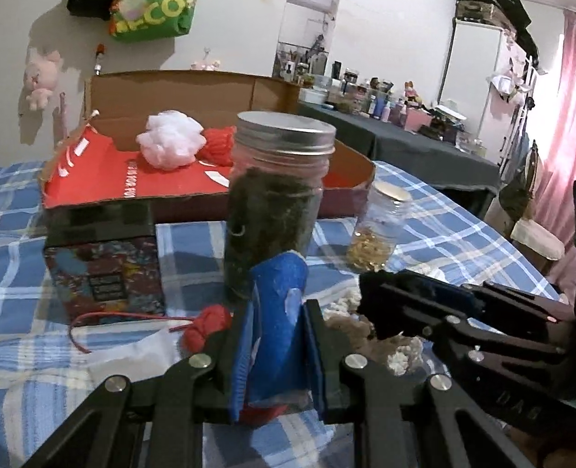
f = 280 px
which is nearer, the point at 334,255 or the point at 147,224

The point at 147,224.

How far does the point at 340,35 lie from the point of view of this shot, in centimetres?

Approx. 124 centimetres.

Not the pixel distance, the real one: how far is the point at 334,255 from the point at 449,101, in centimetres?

Approx. 202 centimetres.

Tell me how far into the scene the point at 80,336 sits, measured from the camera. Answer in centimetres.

Approx. 13 centimetres.

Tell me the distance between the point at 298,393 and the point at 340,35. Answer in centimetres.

Approx. 164 centimetres.

